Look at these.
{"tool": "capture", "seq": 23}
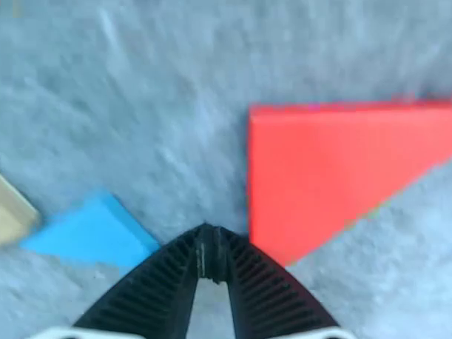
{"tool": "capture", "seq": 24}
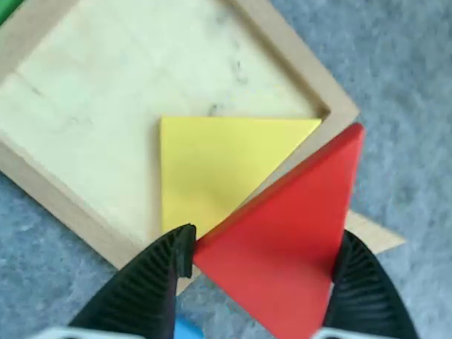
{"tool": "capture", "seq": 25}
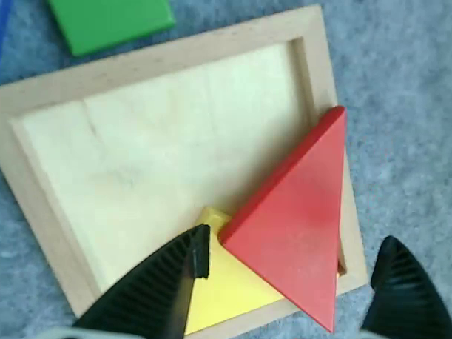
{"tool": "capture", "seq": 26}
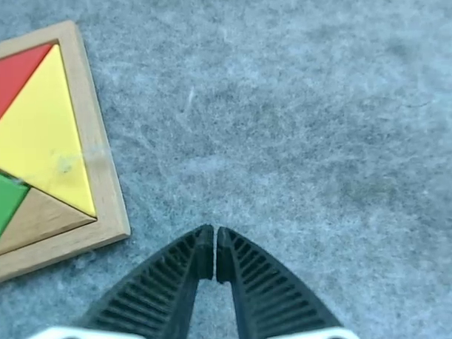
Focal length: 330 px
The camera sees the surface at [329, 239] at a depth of fourteen centimetres.
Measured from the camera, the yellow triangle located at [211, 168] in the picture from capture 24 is fourteen centimetres away.
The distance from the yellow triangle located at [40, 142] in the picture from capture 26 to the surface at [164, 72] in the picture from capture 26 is seven centimetres.
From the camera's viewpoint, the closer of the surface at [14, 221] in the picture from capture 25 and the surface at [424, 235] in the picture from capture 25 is the surface at [14, 221] in the picture from capture 25.
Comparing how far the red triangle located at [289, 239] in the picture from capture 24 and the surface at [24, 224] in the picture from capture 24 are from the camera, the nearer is the red triangle located at [289, 239] in the picture from capture 24.
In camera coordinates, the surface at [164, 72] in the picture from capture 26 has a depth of seventeen centimetres.
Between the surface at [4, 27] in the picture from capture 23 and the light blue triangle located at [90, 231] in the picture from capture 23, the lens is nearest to the surface at [4, 27] in the picture from capture 23.
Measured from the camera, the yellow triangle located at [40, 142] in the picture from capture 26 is sixteen centimetres away.
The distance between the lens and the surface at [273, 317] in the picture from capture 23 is eight centimetres.
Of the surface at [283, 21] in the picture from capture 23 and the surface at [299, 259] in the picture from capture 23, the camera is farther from the surface at [299, 259] in the picture from capture 23.
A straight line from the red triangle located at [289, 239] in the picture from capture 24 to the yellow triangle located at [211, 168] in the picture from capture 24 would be five centimetres long.
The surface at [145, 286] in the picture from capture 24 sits nine centimetres from the camera.
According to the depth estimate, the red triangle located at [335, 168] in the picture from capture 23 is nine centimetres from the camera.
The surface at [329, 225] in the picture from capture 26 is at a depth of fourteen centimetres.
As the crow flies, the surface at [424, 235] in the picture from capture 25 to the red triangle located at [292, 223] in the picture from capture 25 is eight centimetres.
